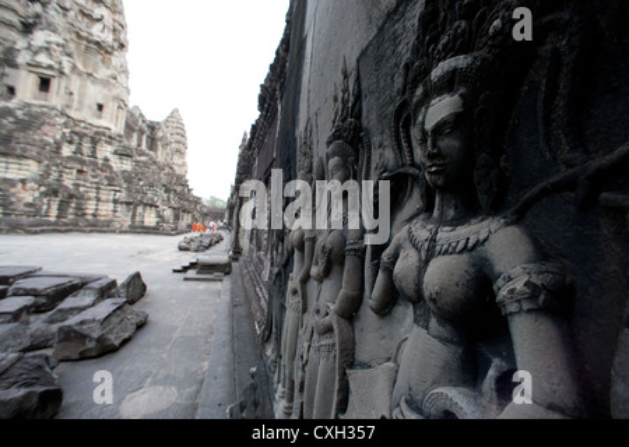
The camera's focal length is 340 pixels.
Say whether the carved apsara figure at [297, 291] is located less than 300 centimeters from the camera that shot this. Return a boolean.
true
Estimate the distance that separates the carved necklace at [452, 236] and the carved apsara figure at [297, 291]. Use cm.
about 73.2 centimeters
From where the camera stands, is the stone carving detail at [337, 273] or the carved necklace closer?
the carved necklace
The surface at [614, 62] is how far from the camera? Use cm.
about 44.1 centimeters
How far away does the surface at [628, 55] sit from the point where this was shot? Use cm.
about 43.5 centimeters
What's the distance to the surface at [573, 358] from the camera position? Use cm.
about 43.6 centimeters
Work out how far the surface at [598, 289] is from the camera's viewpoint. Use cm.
about 43.8 centimeters
